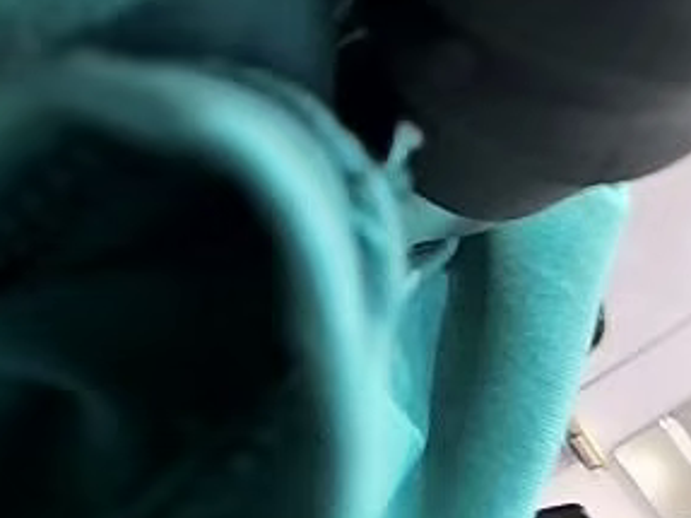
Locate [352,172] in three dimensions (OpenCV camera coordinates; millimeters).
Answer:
(1, -9, 78)

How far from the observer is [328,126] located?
0.076 metres

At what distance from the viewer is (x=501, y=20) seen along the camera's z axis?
81mm

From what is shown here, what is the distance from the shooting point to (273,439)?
0.256 ft

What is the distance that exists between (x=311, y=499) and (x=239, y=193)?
0.031 metres

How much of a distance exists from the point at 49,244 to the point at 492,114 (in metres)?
0.053

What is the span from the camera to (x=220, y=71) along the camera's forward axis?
7.4cm

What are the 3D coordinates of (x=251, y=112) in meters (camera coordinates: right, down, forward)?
(-0.008, -0.013, 0.066)

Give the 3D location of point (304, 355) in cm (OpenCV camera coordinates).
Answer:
(-0.4, 1.0, 7.6)

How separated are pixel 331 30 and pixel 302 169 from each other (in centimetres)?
2.1

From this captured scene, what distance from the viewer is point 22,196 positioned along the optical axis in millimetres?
68

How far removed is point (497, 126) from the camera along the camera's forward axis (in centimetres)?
9.3

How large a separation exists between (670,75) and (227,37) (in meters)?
0.047

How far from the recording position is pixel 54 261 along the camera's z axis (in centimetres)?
7.5

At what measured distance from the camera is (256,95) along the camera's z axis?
0.070 m

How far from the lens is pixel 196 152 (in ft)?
0.218
